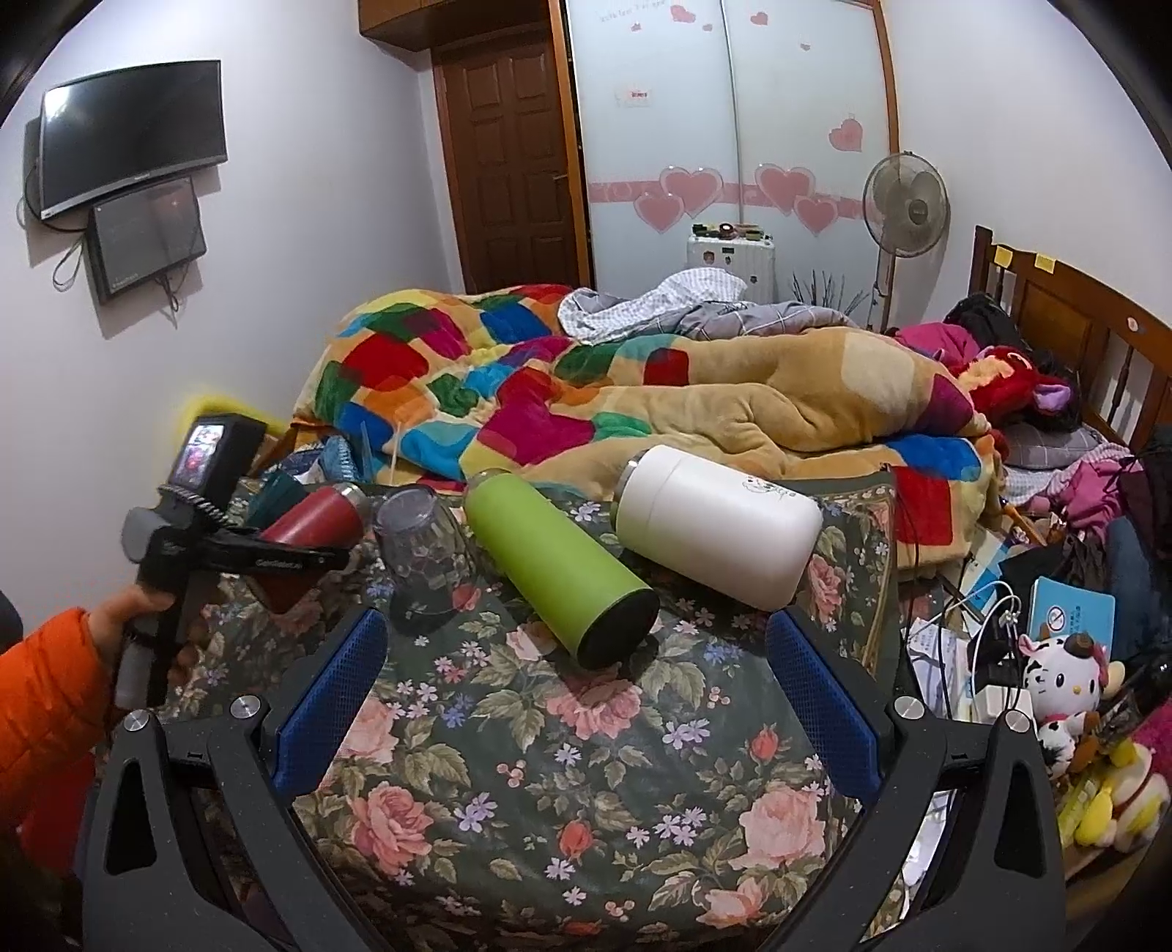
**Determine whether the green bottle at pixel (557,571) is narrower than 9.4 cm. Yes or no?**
yes

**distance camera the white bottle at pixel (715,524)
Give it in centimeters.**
28.1

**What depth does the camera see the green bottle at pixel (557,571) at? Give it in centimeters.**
28.6

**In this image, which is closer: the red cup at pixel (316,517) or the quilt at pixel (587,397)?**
red cup

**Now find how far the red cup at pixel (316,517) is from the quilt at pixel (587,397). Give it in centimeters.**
51.9

